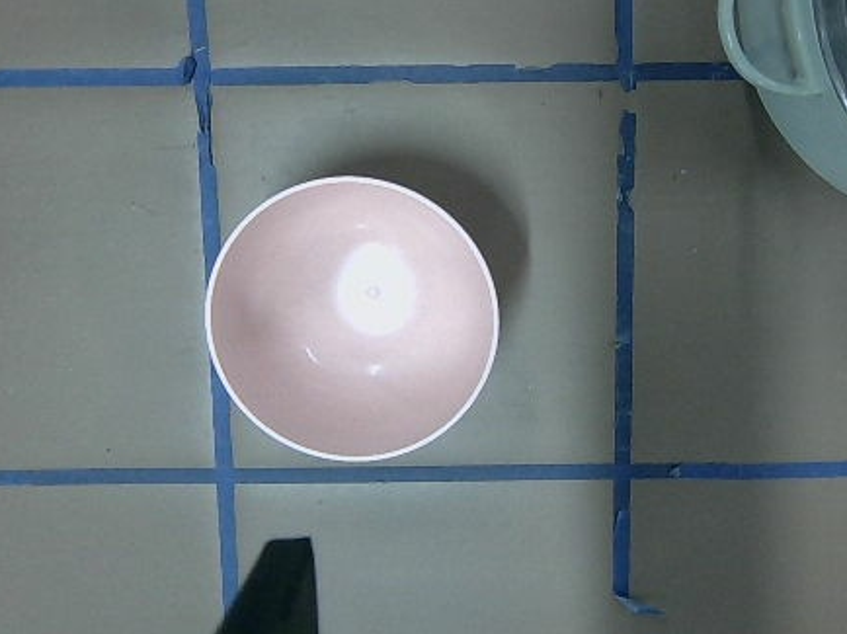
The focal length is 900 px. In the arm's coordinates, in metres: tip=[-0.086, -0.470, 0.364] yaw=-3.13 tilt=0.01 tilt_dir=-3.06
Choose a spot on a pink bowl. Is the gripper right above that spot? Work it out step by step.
Pink bowl: pixel (350, 297)
Going straight down, the gripper lands at: (531, 261)
Error right in the picture ≈ -0.106 m
Error up in the picture ≈ -0.018 m
Picture right, in the arm's axes = (cos(yaw), sin(yaw)) = (cos(-3.13), sin(-3.13)) = (-1.000, -0.012)
Picture up, in the arm's axes = (-sin(yaw), cos(yaw)) = (0.012, -1.000)
Move = error right × picture right + error up × picture up = -0.106 × (-1.000, -0.012) + (-0.018) × (0.012, -1.000) = (0.106, 0.019) m
Goal = tip + move = (-0.086, -0.470) + (0.106, 0.019) = (0.020, -0.451) m
Length of the move = √(0.106² + 0.019²) = 0.108 m
Lined up (within 0.02 m)? 0.108 ≥ 0.02, so no
